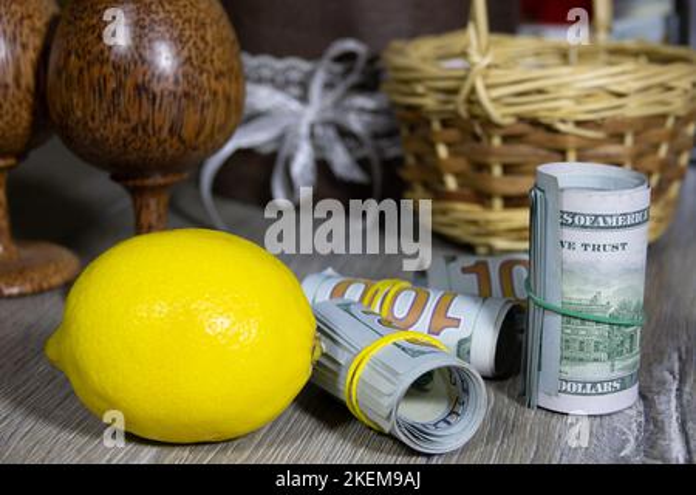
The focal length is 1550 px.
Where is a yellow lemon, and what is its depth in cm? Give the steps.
Position in the image: (186, 334)
Endpoints: (56, 334), (313, 337)
Size in pixels = √((313 − 56)² + (337 − 334)²) = 257 px
Real size ≈ 6.7 cm
Distance = focal length × real size ÷ size in pixels = 1550 × 6.7 ÷ 257 = 40.4 cm
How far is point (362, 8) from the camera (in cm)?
62.6
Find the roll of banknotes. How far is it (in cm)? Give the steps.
Position in the image: (586, 286)
Endpoints: (580, 410), (593, 166)
Size in pixels = √((593 − 580)² + (410 − 166)²) = 244 px
Real size ≈ 6.8 cm
Distance = focal length × real size ÷ size in pixels = 1550 × 6.8 ÷ 244 = 43.2 cm
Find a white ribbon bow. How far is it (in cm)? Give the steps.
Position in the image: (308, 130)
Endpoints: (201, 191), (379, 93)
Size in pixels = √((379 − 201)² + (191 − 93)²) = 203 px
Real size ≈ 8.4 cm
Distance = focal length × real size ÷ size in pixels = 1550 × 8.4 ÷ 203 = 64.1 cm
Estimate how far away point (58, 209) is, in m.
0.661
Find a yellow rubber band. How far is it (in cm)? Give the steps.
Position in the image: (365, 359)
Endpoints: (345, 402), (413, 331)
Size in pixels = √((413 − 345)² + (402 − 331)²) = 98 px
Real size ≈ 2.7 cm
Distance = focal length × real size ÷ size in pixels = 1550 × 2.7 ÷ 98 = 42.7 cm
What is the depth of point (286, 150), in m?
0.642
